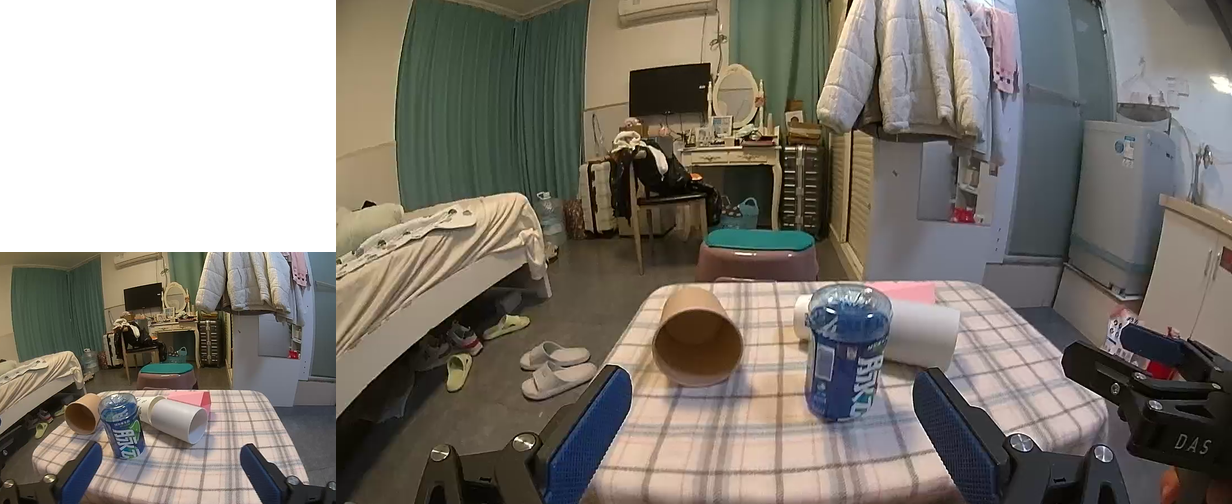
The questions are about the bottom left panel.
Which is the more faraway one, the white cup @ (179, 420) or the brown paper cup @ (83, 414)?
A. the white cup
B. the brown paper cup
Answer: B.
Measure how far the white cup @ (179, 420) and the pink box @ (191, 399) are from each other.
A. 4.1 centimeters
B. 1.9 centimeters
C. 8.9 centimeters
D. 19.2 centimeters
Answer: C.
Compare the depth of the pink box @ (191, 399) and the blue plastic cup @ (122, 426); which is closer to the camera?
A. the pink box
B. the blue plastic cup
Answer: B.
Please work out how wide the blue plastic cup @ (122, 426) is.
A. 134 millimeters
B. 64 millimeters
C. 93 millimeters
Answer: B.
